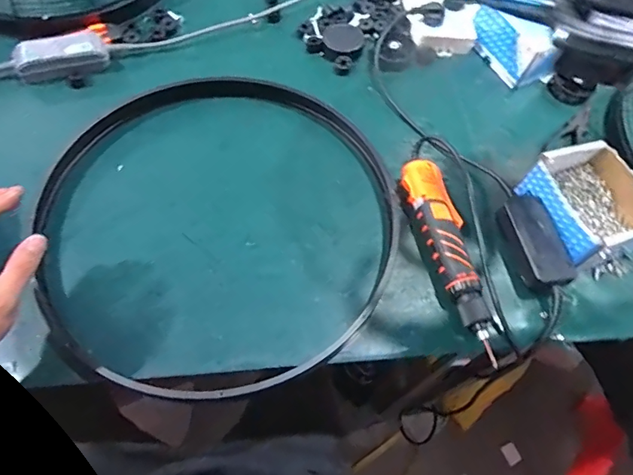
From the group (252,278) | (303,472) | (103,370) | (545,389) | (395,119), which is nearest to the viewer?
(103,370)

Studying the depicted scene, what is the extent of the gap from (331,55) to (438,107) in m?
0.186

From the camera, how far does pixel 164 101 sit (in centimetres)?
66.3

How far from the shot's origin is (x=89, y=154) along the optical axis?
0.624 meters

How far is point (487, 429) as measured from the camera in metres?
1.184

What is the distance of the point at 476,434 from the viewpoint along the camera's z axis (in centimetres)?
118.4

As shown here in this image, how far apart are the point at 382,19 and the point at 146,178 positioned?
0.456 meters

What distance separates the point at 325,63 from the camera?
72.6 centimetres

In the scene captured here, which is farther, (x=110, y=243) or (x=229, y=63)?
(x=229, y=63)

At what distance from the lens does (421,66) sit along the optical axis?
0.733m

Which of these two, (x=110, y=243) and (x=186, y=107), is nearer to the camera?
(x=110, y=243)

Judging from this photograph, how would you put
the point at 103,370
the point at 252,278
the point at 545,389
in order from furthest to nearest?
the point at 545,389, the point at 252,278, the point at 103,370

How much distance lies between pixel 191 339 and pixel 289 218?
200mm

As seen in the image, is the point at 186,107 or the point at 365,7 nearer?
the point at 186,107

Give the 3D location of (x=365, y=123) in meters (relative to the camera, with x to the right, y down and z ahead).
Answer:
(0.074, -0.173, 0.706)

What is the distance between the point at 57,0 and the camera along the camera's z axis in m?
0.801

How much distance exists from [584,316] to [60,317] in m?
0.595

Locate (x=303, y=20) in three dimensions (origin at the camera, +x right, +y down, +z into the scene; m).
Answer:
(-0.022, -0.355, 0.757)

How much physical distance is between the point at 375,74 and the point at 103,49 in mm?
406

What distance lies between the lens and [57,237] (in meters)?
0.562

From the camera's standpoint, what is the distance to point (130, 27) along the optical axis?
28.82 inches

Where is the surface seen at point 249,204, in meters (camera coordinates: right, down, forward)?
(-0.089, -0.043, 0.614)

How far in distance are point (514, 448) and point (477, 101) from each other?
34.74 inches
